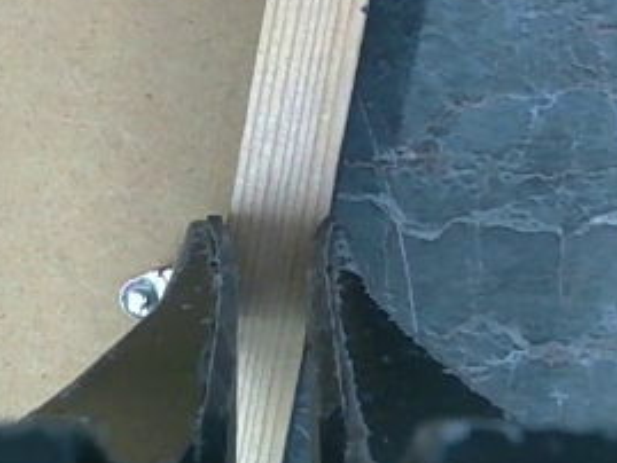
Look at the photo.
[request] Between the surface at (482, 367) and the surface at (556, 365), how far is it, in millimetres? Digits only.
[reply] 12
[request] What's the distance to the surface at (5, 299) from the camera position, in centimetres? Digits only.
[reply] 17.3
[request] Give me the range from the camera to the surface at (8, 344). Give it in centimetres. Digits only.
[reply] 17.5
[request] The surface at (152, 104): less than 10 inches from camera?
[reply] Yes
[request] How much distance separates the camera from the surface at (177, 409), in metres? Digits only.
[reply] 0.081
